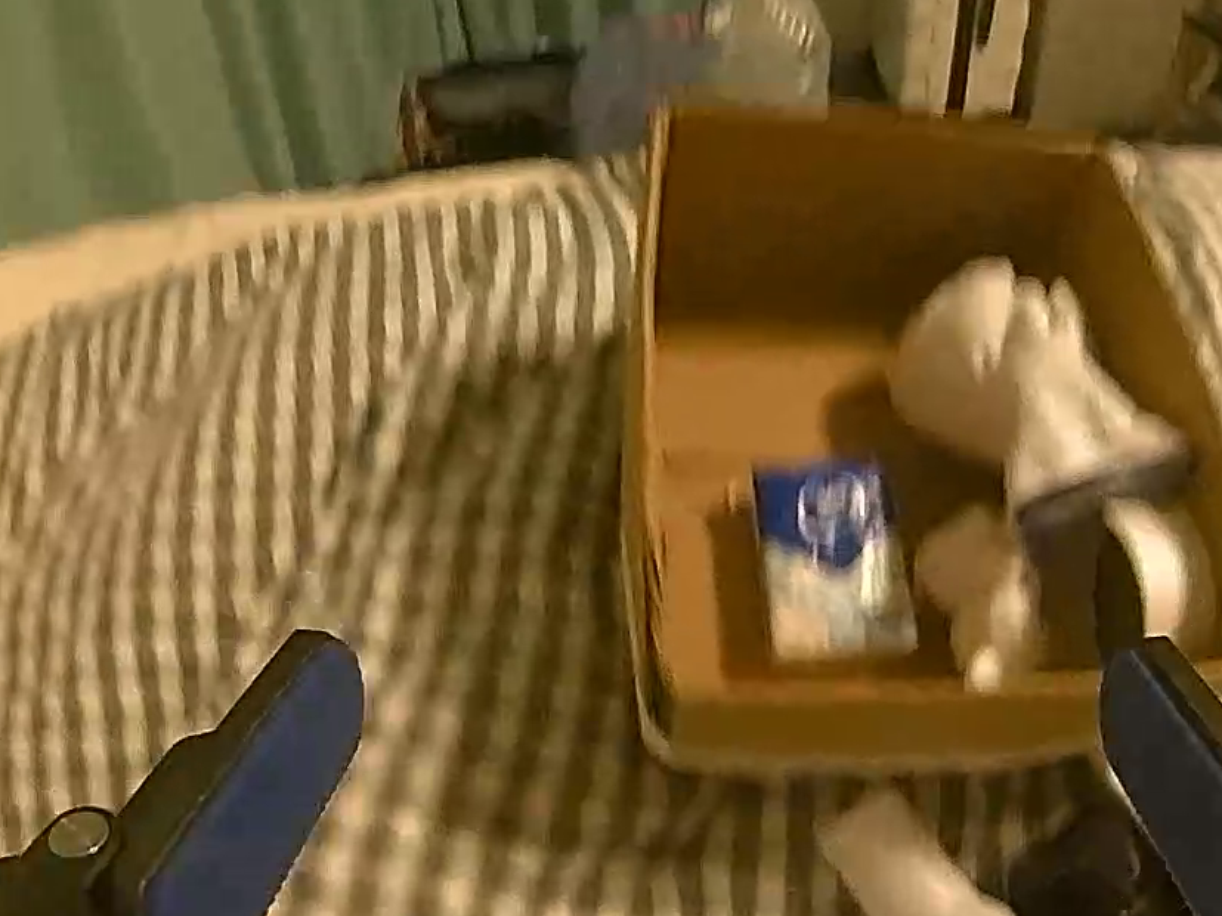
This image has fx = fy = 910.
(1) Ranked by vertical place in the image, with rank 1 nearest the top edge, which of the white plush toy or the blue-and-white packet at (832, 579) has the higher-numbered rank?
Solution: the blue-and-white packet
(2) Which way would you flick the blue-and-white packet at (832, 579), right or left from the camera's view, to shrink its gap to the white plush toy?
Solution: right
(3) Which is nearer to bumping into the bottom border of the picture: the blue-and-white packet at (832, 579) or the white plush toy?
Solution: the blue-and-white packet
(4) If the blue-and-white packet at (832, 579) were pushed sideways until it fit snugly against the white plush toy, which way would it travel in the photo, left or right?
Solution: right
